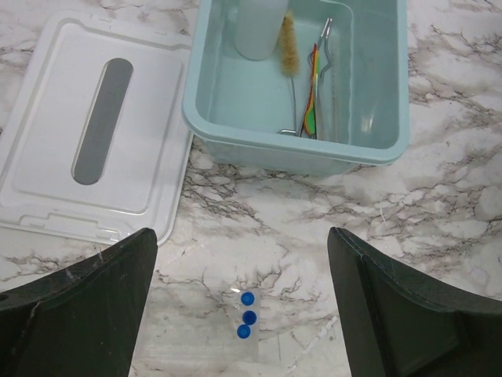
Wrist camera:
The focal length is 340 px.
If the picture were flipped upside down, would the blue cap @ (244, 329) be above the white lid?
yes

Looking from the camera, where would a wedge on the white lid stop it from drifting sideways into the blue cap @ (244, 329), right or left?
right

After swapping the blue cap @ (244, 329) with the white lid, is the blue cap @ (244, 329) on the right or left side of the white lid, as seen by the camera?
left

